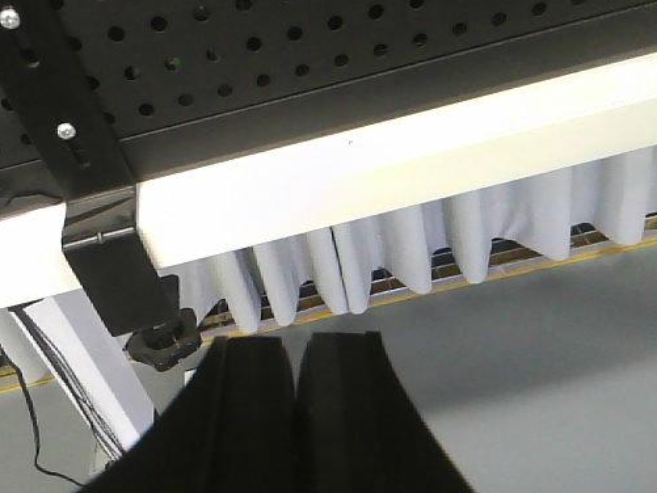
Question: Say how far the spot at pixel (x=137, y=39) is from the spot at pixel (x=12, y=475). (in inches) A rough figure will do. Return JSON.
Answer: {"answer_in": 47}

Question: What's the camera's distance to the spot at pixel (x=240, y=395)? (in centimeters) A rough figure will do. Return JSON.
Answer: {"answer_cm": 9}

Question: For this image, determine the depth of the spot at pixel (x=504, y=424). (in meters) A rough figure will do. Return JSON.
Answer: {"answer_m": 1.13}

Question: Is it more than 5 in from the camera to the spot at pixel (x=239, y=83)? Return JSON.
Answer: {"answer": true}

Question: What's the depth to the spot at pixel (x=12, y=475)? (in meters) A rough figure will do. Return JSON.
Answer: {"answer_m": 1.20}

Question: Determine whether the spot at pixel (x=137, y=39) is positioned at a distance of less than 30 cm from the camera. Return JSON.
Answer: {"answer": true}

